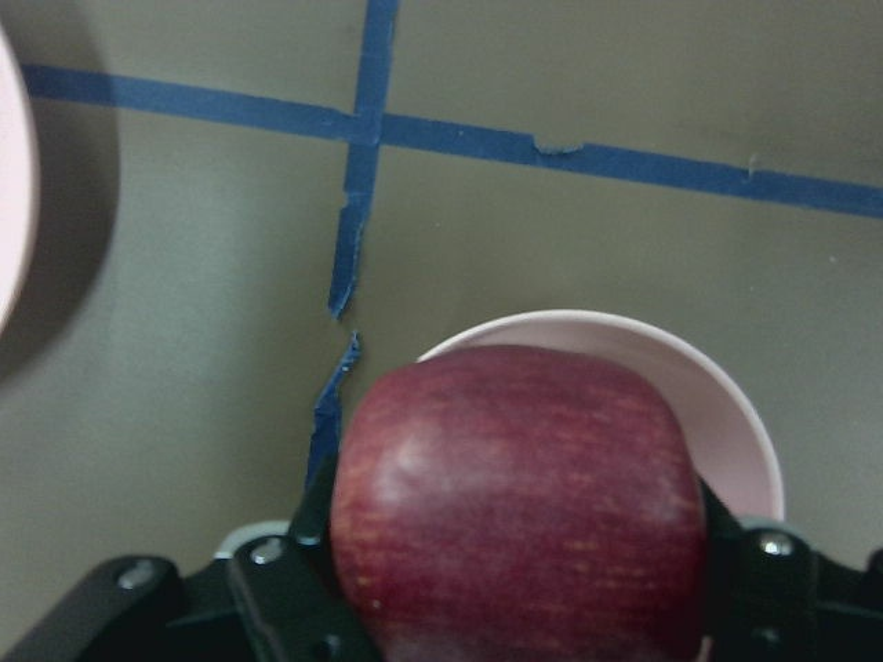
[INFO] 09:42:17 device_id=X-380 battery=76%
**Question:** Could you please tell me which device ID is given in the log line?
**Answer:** The device ID in the log line is X-380.

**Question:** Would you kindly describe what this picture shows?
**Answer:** A dark gripper is holding a red apple above a pale pink dish on a greyish surface marked with blue tape, with part of another pale pink object at the left edge.

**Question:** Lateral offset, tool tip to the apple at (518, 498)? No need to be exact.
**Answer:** right by 1 millimetre

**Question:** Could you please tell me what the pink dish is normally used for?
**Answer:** It is normally used for holding or serving food.

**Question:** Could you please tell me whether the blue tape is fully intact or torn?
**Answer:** The blue tape is torn, with a gap in one of its strips.

